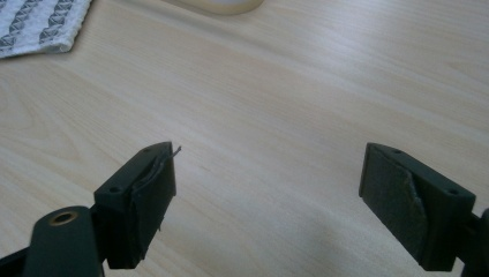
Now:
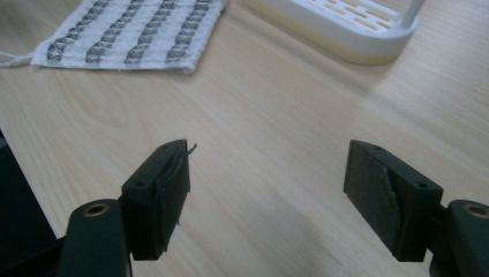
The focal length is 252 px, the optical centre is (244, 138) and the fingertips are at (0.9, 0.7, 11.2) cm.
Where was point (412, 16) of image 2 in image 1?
out of view
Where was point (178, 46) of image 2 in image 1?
[52, 27]
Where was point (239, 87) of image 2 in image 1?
[117, 53]
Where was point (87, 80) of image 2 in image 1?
out of view
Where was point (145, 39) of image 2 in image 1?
[17, 26]
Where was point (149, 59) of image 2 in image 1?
[22, 44]
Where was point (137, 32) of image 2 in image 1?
[7, 21]
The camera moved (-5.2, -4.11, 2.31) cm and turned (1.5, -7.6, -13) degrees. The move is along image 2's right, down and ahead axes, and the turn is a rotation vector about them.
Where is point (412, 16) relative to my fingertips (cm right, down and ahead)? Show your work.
In image 1: out of view, so can't triangulate
Estimated depth ≈ 17.5 cm
Right of the camera ≈ 11.8 cm
Down from the camera ≈ -8.6 cm
From the fingertips = (right, down, depth) − fingertips = (11.8, -8.6, 17.5) − (0.9, 0.7, 11.2) = (10.9, -9.3, 6.3) cm
Between the fingers? no
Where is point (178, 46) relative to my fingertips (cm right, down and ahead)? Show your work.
In image 1: (52, 27)
Lens distortion: small
Without the rotation = (52, 27) rotated by (-1.5, 7.6, 13) degrees = (127, 10)
Disparity in x = 127 − 178 = -51 px
Pixels from centre = 127 − 244 = -117 px
Depth = (focal length × move right − pixels from centre × move ahead) / disparity = (252 × (-5.2) − (-117) × 2.31) / (-51) = (-1310.4 − (-270.27)) / (-51) = -1040.13 / (-51) = 20.4 cm
Right of the camera = (x − centre x) × depth / focal length = (178 − 244) × 20.4 / 252 = -5.3 cm
Down from the camera = (y − centre y) × depth / focal length = (46 − 138) × 20.4 / 252 = -7.4 cm
From the fingertips = (right, down, depth) − fingertips = (-5.3, -7.4, 20.4) − (0.9, 0.7, 11.2) = (-6.2, -8.1, 9.2) cm
Between the fingers? no
